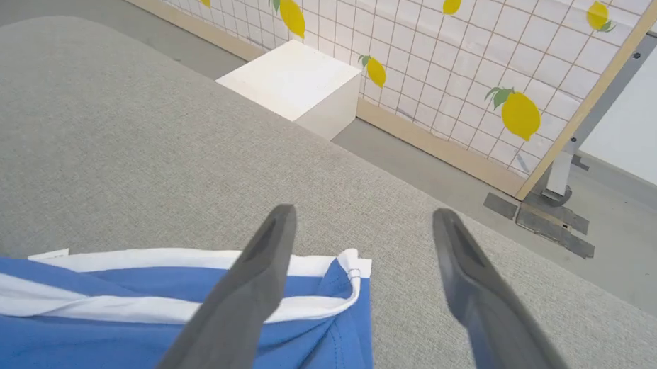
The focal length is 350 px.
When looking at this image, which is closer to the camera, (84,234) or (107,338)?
(107,338)

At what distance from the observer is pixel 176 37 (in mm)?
1160

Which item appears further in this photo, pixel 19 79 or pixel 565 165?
pixel 565 165

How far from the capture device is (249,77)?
0.81m

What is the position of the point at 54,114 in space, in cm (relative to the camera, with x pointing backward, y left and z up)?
(-35.5, 26.7, 6.9)

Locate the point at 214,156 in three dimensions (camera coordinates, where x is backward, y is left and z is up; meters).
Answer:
(-0.332, 0.104, 0.026)

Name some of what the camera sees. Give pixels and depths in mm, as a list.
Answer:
- white box (291, 86): 790 mm

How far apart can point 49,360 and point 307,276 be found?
0.15 meters

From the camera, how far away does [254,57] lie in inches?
41.45

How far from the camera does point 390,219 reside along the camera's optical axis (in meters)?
0.30

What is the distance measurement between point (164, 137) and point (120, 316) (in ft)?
0.60

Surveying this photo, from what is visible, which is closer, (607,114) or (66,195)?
(66,195)

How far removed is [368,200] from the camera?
0.31m

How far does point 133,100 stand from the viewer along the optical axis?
38.0 cm

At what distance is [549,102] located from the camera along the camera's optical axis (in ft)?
2.02

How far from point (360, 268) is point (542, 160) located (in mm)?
610

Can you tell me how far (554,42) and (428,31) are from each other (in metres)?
0.23

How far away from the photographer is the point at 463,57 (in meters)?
0.67
